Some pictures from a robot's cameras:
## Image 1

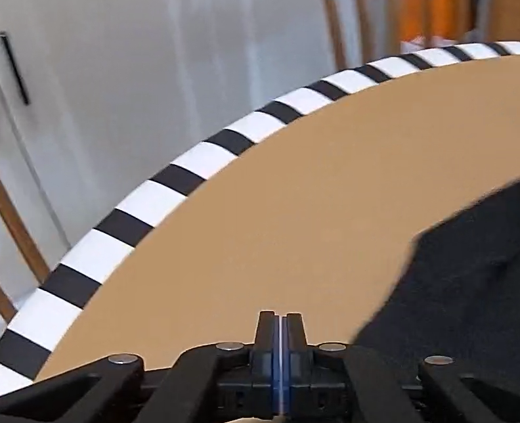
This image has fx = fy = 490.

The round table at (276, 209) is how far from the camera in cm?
25.8 cm.
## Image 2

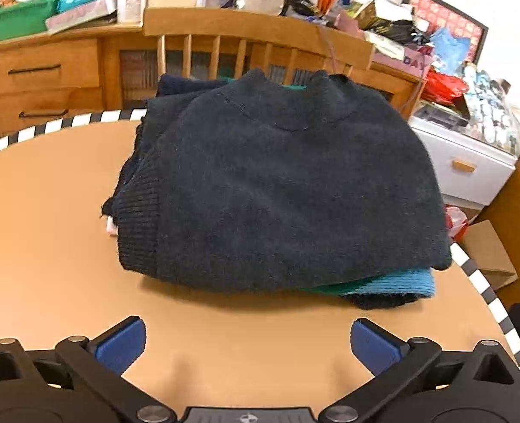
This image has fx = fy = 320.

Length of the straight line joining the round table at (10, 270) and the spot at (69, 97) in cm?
66.1 cm.
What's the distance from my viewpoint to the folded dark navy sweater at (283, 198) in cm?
24.3 cm.
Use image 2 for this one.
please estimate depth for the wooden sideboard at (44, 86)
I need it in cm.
67.6 cm.
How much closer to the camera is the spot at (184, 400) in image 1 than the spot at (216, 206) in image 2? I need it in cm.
14.1 cm.
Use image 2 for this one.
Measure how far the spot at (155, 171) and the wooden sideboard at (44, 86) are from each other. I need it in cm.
74.5 cm.
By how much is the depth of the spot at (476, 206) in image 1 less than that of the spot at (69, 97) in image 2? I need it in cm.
48.1 cm.
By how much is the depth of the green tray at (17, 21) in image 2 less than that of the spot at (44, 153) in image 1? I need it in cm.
32.6 cm.
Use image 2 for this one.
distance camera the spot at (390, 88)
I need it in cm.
72.9 cm.
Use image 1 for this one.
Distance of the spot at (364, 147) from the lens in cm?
29.4 cm.
